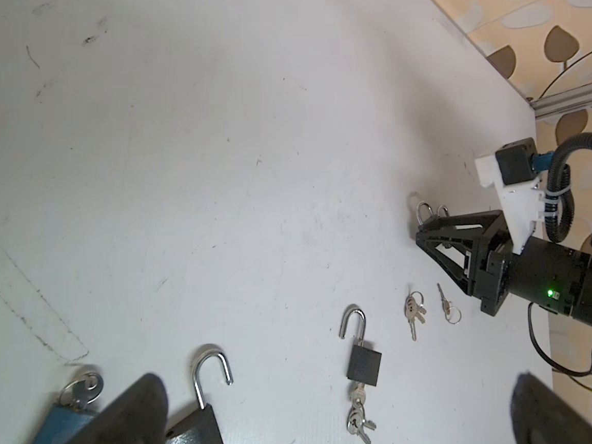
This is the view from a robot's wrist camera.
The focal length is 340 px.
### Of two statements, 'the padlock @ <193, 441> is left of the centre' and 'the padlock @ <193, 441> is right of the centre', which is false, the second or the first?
the second

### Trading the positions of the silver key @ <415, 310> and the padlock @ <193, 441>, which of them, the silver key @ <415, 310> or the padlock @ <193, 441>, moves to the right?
the padlock

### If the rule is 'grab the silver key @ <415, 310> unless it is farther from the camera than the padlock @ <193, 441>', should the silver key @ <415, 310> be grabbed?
no

